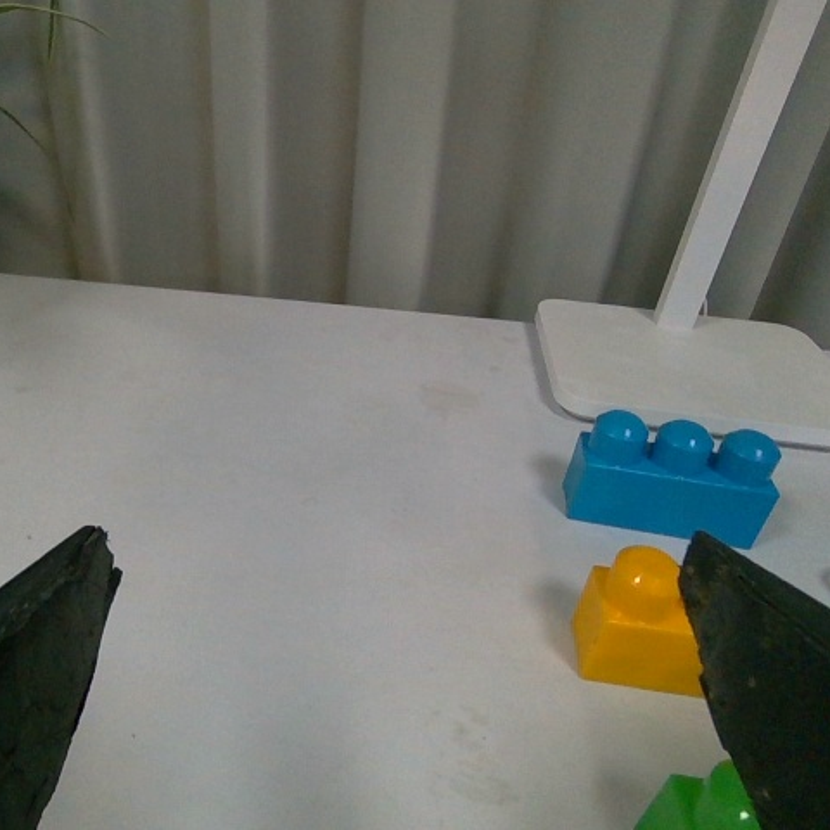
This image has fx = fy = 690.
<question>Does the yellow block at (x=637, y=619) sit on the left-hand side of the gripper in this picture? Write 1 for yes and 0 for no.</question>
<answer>0</answer>
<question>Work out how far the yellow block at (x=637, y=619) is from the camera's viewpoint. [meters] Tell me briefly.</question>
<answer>It's roughly 0.271 metres from the lens.</answer>
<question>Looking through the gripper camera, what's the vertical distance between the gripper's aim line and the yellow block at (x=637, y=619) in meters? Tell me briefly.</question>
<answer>Move 0.136 metres down.</answer>
